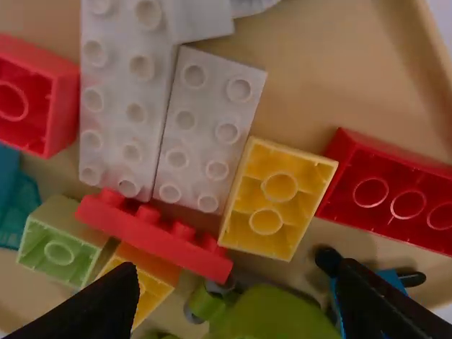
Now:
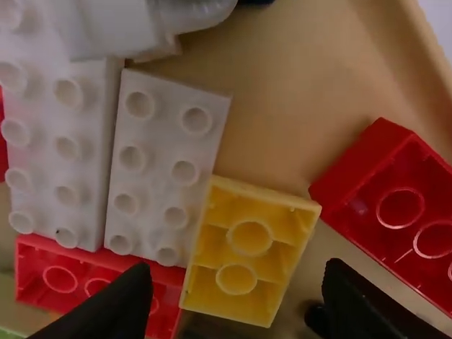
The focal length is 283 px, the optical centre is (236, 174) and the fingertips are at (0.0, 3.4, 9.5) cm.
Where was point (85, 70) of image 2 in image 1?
[155, 47]
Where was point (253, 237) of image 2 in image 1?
[281, 188]
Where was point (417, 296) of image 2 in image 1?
[409, 247]
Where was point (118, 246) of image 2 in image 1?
[169, 195]
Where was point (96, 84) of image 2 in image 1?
[163, 59]
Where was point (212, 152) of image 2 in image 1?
[250, 117]
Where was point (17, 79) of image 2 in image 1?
[100, 55]
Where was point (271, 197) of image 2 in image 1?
[299, 154]
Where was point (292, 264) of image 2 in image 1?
[311, 210]
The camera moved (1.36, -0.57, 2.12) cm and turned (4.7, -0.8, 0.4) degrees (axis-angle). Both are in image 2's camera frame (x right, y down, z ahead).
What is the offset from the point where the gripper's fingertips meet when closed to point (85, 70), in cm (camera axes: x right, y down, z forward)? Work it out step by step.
Same point in image 1: (155, 47)
Lens distortion: small
With the camera's turn undone = (155, 47) rotated by (-4.7, 0.8, -0.4) degrees = (161, 75)
Parallax in x = 161 - 85 = 76 px
Pixels from centre = 161 - 236 = -75 px
Depth = (focal length · move right - pixels from centre · move ahead) / parallax = (283 · 1.36 - (-75) · 2.12) / 76 = (384.88 - (-159)) / 76 = 543.88 / 76 = 7.2 cm
Right of the camera = (x - centre x) · depth / focal length = (85 - 236) · 7.2 / 283 = -3.8 cm
Down from the camera = (y - centre y) · depth / focal length = (70 - 174) · 7.2 / 283 = -2.6 cm
Offset = (right, down, depth) - fingertips = (-3.8, -2.6, 7.2) - (0.0, 3.4, 9.5) = (-3.8, -6.0, -2.3) cm
Between the fingers? no
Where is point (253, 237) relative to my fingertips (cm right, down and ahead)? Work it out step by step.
Same point in image 1: (281, 188)
Lens distortion: small
With the camera's turn undone = (281, 188) rotated by (-4.7, 0.8, -0.4) degrees = (286, 211)
Parallax in x = 286 - 253 = 33 px
Pixels from centre = 286 - 236 = 50 px
Depth = (focal length · move right - pixels from centre · move ahead) / parallax = (283 · 1.36 - 50 · 2.12) / 33 = (384.88 - 106) / 33 = 278.88 / 33 = 8.5 cm
Right of the camera = (x - centre x) · depth / focal length = (253 - 236) · 8.5 / 283 = 0.5 cm
Down from the camera = (y - centre y) · depth / focal length = (237 - 174) · 8.5 / 283 = 1.9 cm
Offset = (right, down, depth) - fingertips = (0.5, 1.9, 8.5) - (0.0, 3.4, 9.5) = (0.5, -1.5, -1.0) cm
Between the fingers? no
